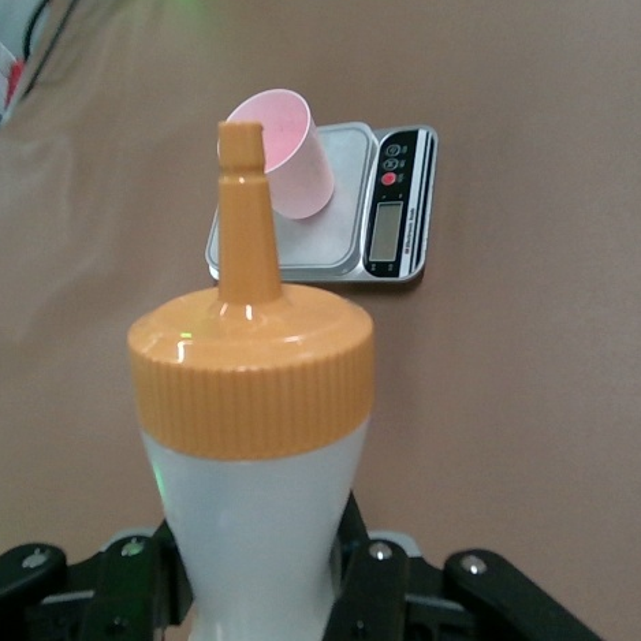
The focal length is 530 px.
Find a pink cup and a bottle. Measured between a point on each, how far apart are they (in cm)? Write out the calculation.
Pink cup: at (298, 170), depth: about 39.0 cm
Bottle: at (253, 366), depth: about 8.6 cm
Offset across the image: about 11.5 cm
Depth offset = 39.0 - 8.6 = 30.4 cm
Distance = sqrt(offset across the image^2 + depth offset^2) = sqrt(11.5^2 + 30.4^2) = 32.5 cm
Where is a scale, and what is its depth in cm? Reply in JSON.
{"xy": [368, 237], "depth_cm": 44.2}
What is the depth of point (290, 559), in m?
0.106
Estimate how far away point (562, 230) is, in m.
0.400
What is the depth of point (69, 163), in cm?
68.2
